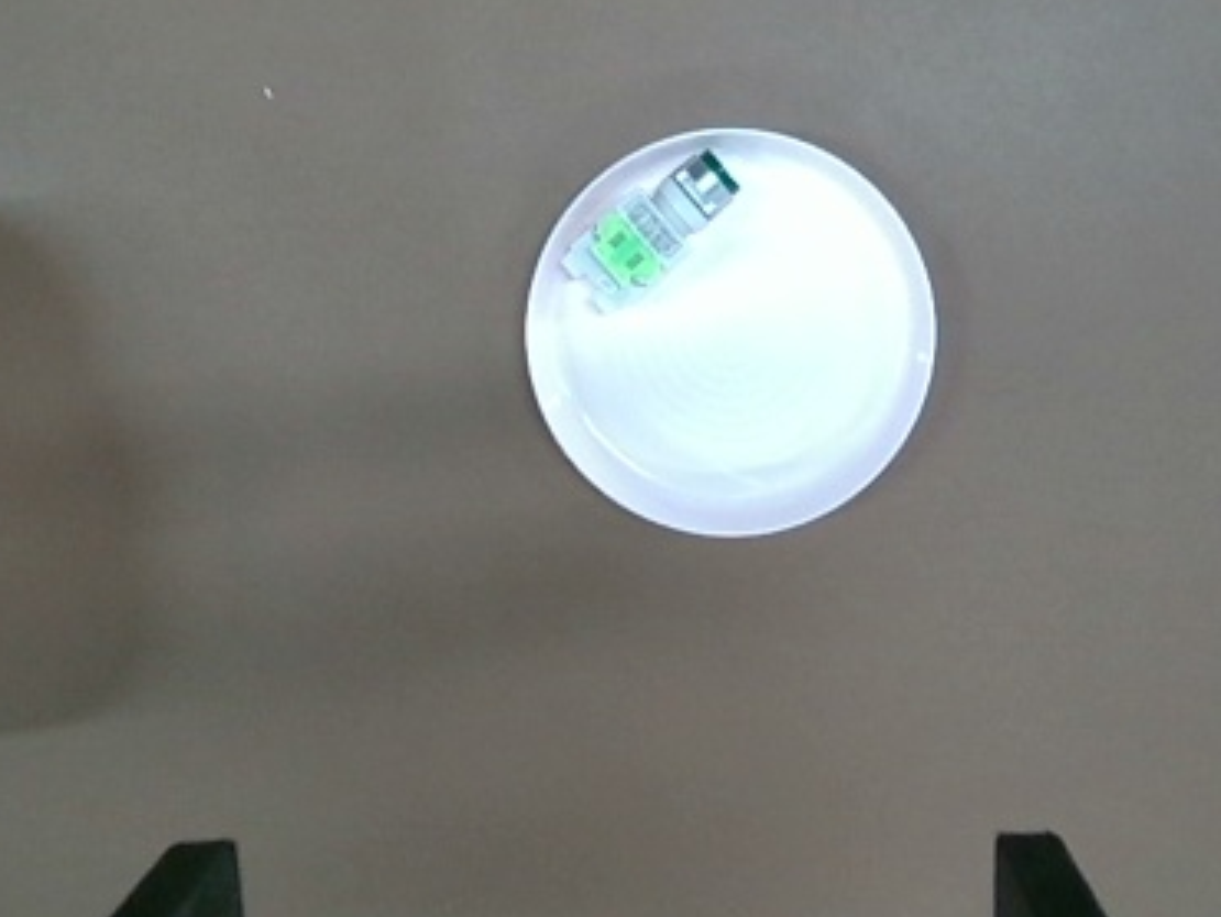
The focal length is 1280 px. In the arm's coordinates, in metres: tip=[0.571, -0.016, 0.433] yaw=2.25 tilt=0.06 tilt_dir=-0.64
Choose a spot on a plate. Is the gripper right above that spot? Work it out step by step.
Plate: at (750, 394)
Going straight down, the gripper lands at: (730, 402)
Offset right in the image ≈ 0.010 m
Offset up in the image ≈ 0.004 m
Image right, in the arm's axes = (cos(yaw), sin(yaw)) = (cos(2.25), sin(2.25)) = (-0.628, 0.778)
Image up, in the arm's axes = (-sin(yaw), cos(yaw)) = (-0.778, -0.628)
Move = offset right × image right + offset up × image up = 0.010 × (-0.628, 0.778) + 0.004 × (-0.778, -0.628) = (-0.009, 0.005) m
Goal = tip + move = (0.571, -0.016) + (-0.009, 0.005) = (0.562, -0.011) m
Distance to move = √((-0.009)² + 0.005²) = 0.010 m
Lined up (within 0.02 m)? 0.010 < 0.02, so yes
